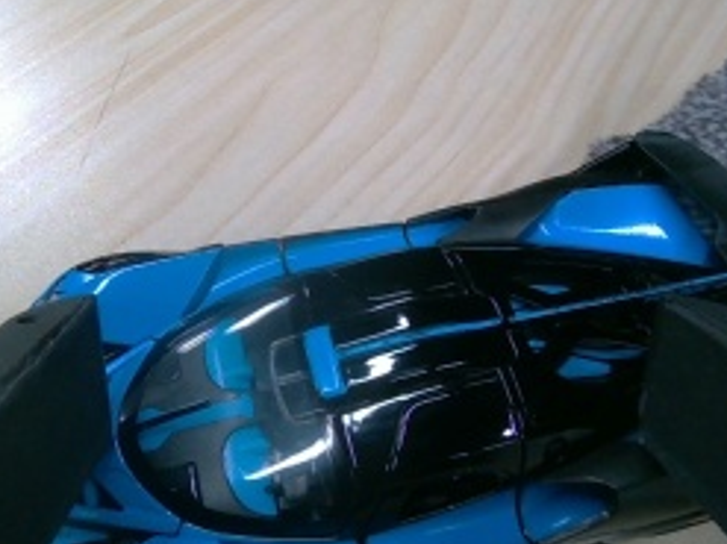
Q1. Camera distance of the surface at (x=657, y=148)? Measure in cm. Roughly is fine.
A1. 13 centimeters

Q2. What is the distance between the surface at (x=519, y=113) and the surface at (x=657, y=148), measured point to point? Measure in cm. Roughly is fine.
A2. 6 centimeters

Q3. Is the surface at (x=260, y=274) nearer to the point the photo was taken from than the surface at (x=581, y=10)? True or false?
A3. true

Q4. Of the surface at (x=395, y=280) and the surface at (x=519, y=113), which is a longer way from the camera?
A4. the surface at (x=519, y=113)

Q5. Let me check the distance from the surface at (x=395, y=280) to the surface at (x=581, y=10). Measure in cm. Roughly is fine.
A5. 15 centimeters

